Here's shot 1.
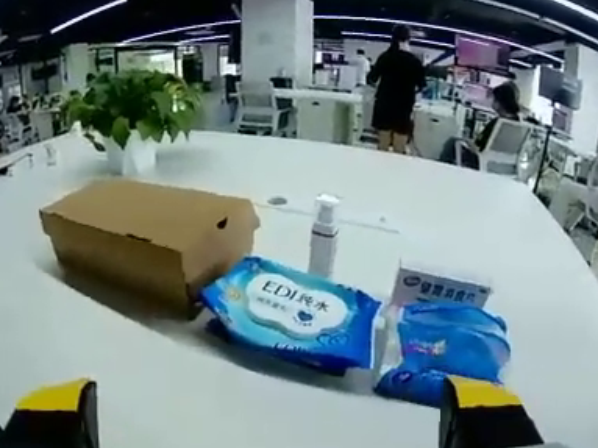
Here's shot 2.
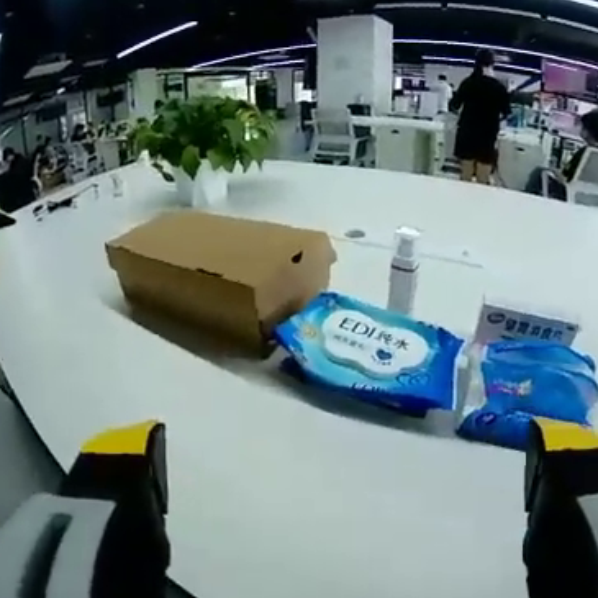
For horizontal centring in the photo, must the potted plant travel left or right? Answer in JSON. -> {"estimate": "right"}
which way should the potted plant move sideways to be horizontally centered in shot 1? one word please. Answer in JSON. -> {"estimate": "right"}
